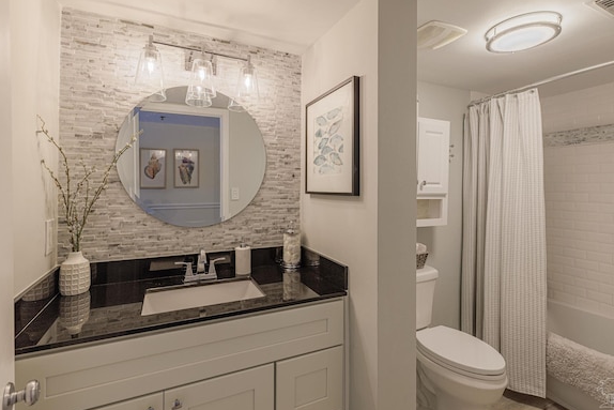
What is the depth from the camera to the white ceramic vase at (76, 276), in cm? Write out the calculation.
Edge pixels: (74, 251), (74, 295)
True size across the line of sight ≈ 19.0 cm
Size in the image = 295 - 251 = 44 px
Focal length ≈ 300 px
Distance from the camera = focal length × true size / size in the image = 300 × 19.0 / 44 = 129.5 cm
